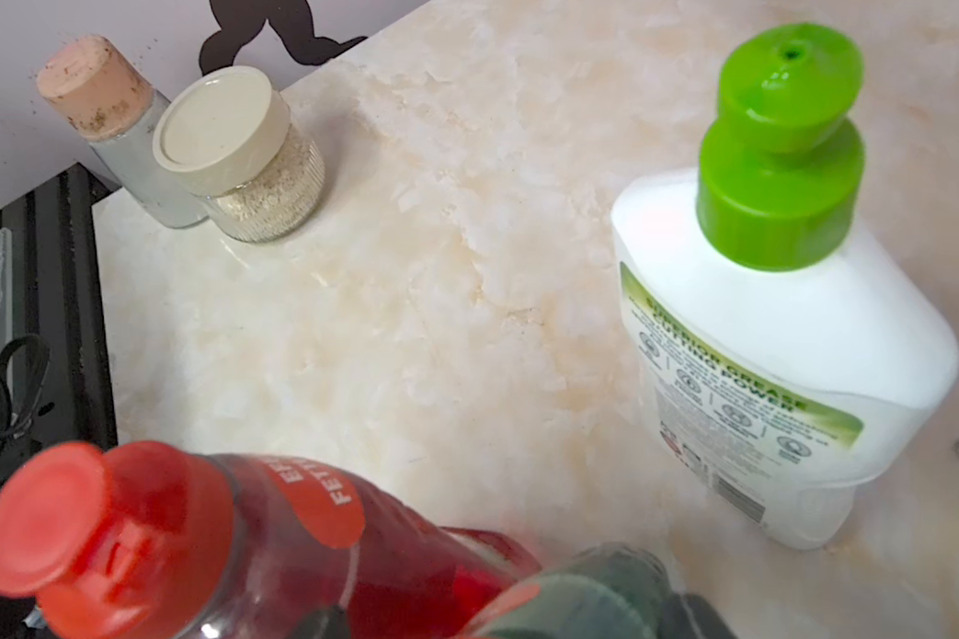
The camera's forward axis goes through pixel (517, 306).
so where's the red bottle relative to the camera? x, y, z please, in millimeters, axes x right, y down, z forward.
-52, 39, 97
